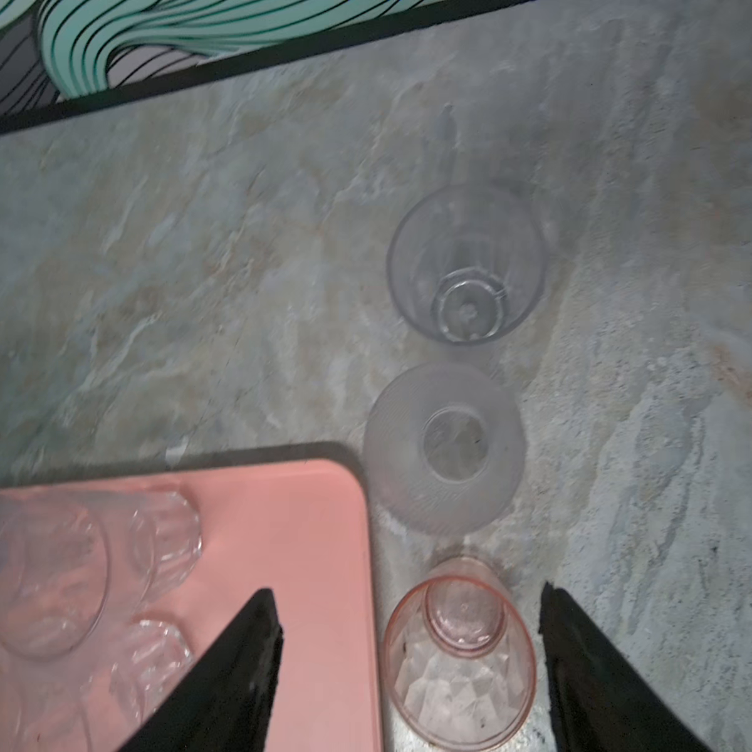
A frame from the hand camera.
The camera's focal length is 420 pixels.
**Question:** Quick check: the pink tumbler seen at (459,657) or the frosted tumbler seen at (441,449), which is closer to the claw?
[A] the frosted tumbler [B] the pink tumbler
**Answer:** [B] the pink tumbler

